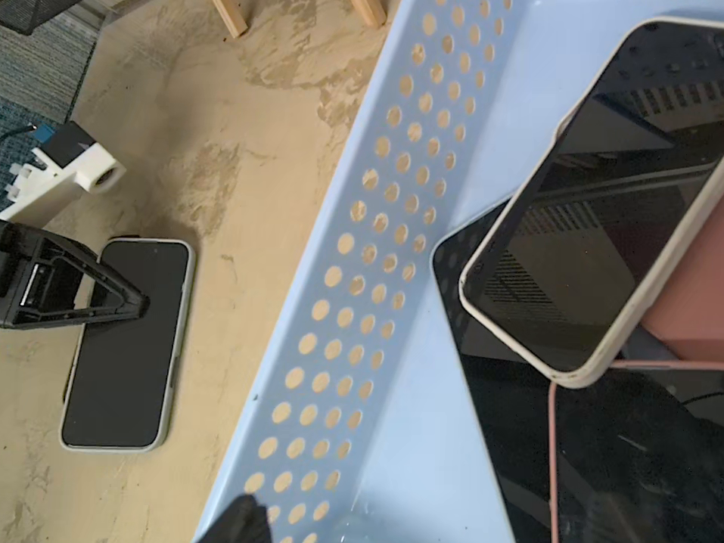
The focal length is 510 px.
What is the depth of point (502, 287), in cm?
23.2
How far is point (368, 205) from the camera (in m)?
0.237
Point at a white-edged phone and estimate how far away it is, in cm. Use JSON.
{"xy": [125, 366], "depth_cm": 41.1}
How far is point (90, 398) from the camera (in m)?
0.422
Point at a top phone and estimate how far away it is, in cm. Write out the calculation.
Pixel: (583, 246)
Edge pixels: (556, 130), (700, 227)
Apparent span = √((700 - 556)² + (227 - 130)²) = 174 px
True span ≈ 7.7 cm
Depth = focal length × true span / apparent span = 510 × 7.7 / 174 = 22.6 cm
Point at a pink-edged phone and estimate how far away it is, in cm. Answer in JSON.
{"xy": [664, 439], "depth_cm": 18.7}
